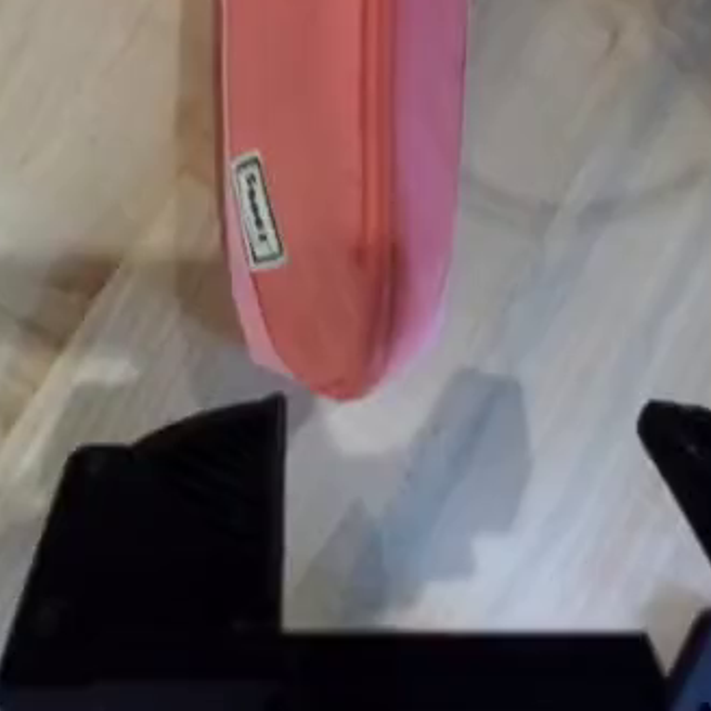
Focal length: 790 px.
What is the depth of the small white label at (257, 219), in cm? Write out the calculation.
Actual size: about 3.8 cm
Edge pixels: (242, 156), (269, 268)
Apparent size = sqrt((269 - 242)^2 + (268 - 156)^2) = 115 px
Distance from the camera = focal length * actual size / apparent size = 790 * 3.8 / 115 = 26.1 cm
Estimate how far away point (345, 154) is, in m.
0.220
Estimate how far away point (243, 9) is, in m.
0.256
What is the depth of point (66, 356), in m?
0.285
